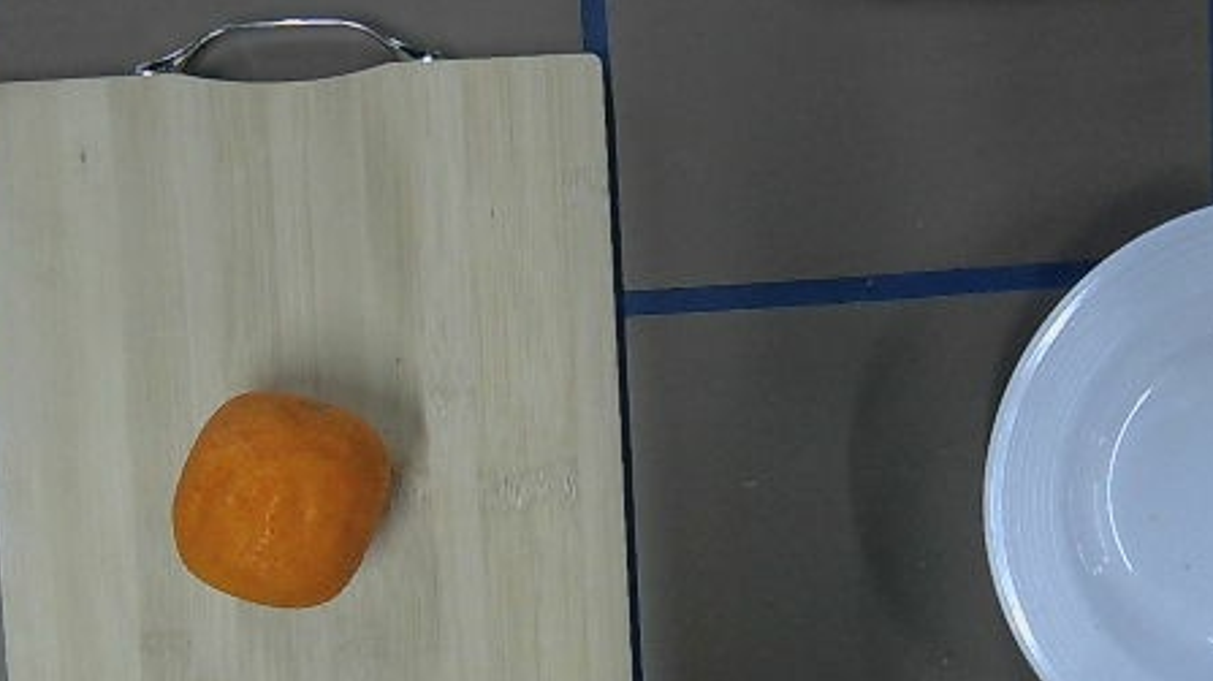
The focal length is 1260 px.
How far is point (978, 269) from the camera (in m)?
0.498
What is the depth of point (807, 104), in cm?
49.5
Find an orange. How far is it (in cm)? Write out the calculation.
Pixel: (286, 481)
Edge pixels: (247, 600), (314, 399)
Size in pixels = sqrt((314 - 247)^2 + (600 - 399)^2) = 212 px
Real size: about 7.5 cm
Distance from the camera = focal length * real size / size in pixels = 1260 * 7.5 / 212 = 44.6 cm
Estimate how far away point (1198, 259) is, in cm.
46.5
